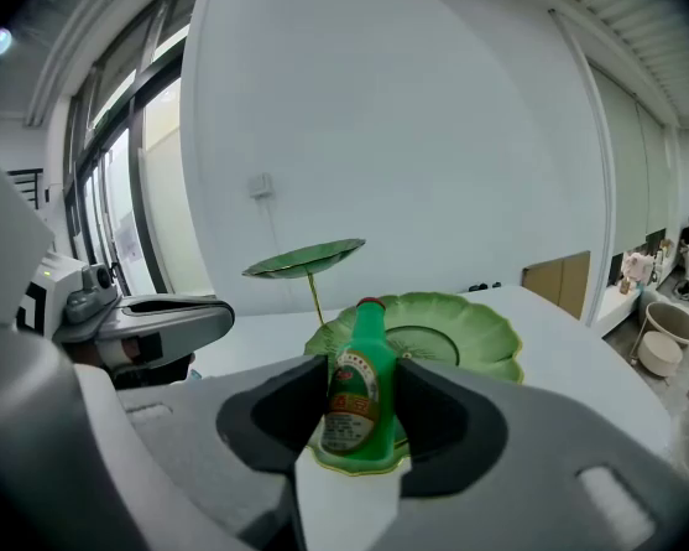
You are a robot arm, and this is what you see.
Q1. the depth at the small green bottle at (359, 389), in cm?
A1. Roughly 9.9cm from the viewpoint.

Q2. the depth at the spot at pixel (481, 315), in cm?
A2. Roughly 17.6cm from the viewpoint.

Q3. the depth at the spot at pixel (379, 95), in cm?
A3. Roughly 49.8cm from the viewpoint.

Q4. the depth at the spot at pixel (333, 273), in cm?
A4. Roughly 72.1cm from the viewpoint.

